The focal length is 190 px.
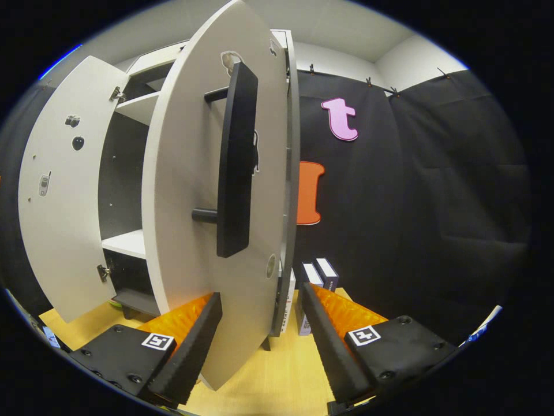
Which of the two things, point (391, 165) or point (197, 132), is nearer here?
point (197, 132)

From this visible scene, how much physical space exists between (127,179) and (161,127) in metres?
0.51

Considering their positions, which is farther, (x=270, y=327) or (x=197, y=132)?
(x=270, y=327)

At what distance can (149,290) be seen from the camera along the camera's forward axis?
16.09 inches

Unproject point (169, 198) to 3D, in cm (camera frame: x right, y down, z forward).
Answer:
(-6.8, -0.7, 10.3)

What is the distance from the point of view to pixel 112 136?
12.25 inches

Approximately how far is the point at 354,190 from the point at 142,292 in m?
0.90

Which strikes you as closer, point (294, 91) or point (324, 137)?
point (294, 91)

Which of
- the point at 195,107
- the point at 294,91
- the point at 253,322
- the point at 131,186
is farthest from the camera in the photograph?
the point at 131,186

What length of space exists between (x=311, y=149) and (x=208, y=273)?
0.72 m

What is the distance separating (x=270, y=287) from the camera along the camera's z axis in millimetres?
279

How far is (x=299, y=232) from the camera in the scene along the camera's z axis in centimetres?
73.5

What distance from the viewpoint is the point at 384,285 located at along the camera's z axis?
76.1 cm

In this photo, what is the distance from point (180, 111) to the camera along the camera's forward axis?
0.329 ft

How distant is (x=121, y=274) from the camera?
376 millimetres

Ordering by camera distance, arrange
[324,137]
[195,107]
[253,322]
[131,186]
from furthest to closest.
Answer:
[324,137] > [131,186] > [253,322] > [195,107]

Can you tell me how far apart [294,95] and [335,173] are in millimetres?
510

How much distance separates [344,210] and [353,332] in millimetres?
728

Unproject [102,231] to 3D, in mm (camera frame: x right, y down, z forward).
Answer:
(-458, 69, 315)

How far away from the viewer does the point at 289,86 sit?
0.937ft

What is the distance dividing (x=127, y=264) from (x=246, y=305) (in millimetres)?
490

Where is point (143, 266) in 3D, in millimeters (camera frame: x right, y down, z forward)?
(-481, 242, 510)

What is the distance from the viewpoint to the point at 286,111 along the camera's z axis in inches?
11.61
